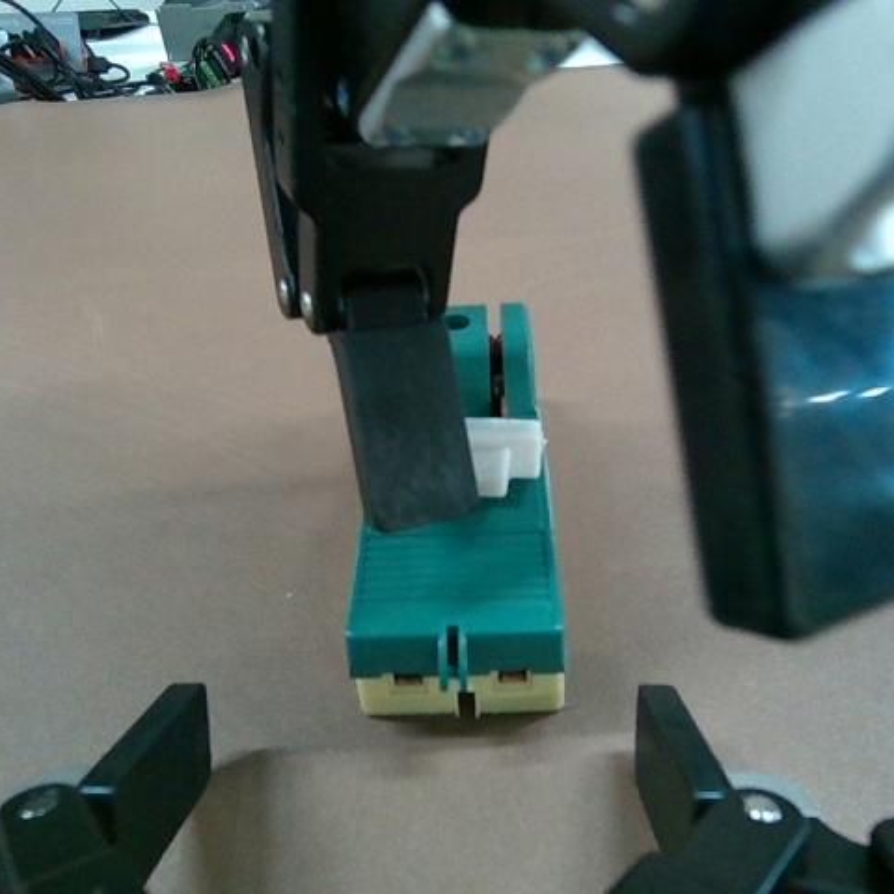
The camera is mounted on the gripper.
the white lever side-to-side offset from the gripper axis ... 0.020m to the right
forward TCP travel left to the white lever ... 0.006m
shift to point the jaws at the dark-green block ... 0.009m to the right / 0.037m up
